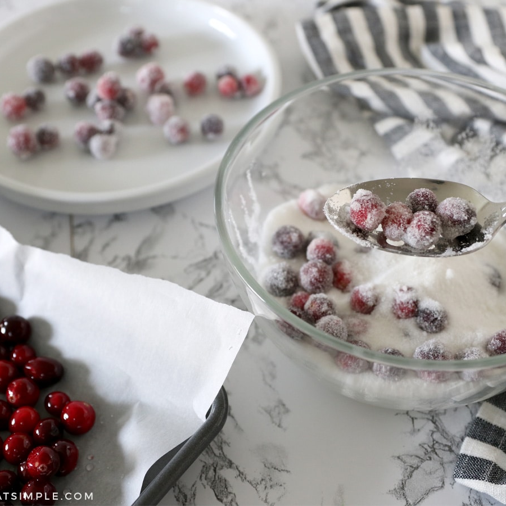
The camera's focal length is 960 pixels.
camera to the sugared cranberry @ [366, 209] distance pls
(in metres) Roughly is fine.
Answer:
0.35 meters.
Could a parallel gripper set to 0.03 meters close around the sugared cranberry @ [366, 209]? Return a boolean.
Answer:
True
